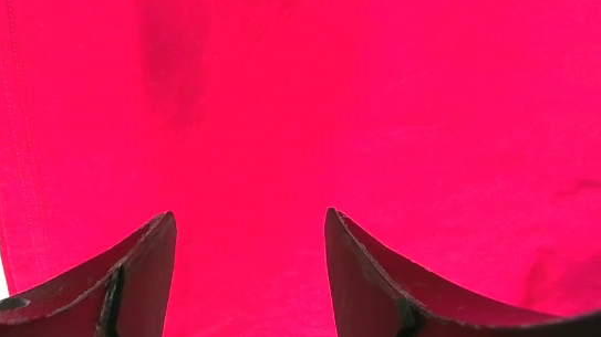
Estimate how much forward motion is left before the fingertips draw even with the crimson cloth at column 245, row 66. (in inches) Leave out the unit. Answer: 4.2
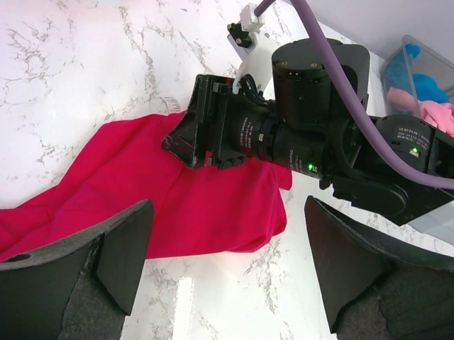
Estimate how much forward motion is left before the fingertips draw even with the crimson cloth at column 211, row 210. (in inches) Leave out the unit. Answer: 4.5
